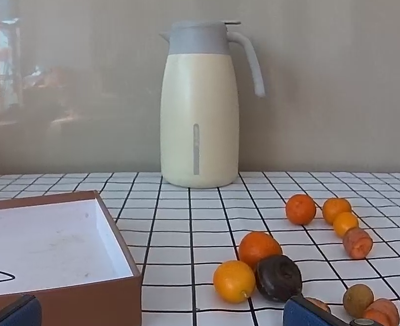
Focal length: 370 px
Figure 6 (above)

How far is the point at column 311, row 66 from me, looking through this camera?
691 mm
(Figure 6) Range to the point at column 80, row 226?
411 mm
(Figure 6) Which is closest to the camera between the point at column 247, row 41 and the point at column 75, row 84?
The point at column 247, row 41
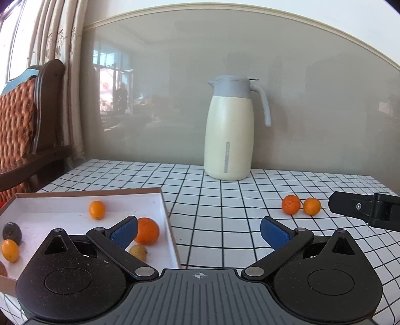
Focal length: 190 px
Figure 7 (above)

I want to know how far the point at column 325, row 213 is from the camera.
332 mm
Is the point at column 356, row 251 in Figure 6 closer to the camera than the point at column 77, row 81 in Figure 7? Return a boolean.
True
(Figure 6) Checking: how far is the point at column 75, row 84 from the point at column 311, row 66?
462 mm
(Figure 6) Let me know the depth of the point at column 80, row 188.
587 mm
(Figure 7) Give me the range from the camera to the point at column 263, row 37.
457 mm
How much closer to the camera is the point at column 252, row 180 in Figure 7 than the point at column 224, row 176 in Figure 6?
111 mm
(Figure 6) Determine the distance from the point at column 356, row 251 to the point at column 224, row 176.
284 mm
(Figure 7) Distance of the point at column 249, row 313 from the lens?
41 mm
